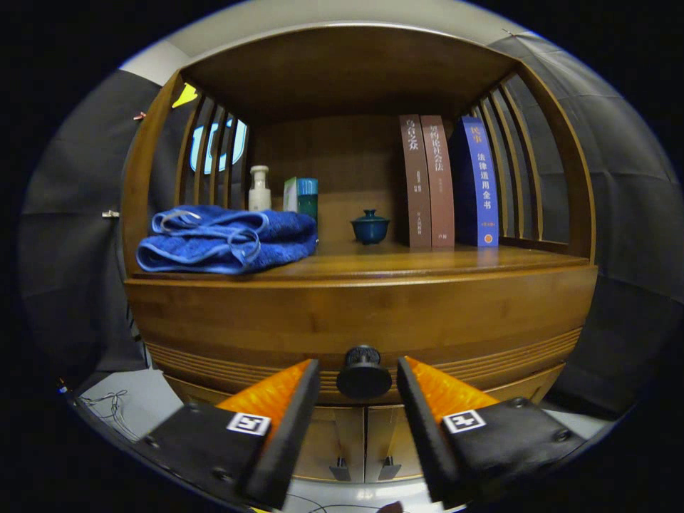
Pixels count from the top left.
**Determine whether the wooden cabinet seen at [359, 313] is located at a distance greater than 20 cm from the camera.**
no

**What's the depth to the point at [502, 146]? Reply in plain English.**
Estimated at 33 cm.

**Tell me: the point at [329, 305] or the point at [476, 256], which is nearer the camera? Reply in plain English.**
Pretty sure it's the point at [329, 305].

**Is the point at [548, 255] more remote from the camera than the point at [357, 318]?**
yes

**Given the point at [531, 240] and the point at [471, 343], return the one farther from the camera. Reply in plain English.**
The point at [531, 240] is the more distant one.

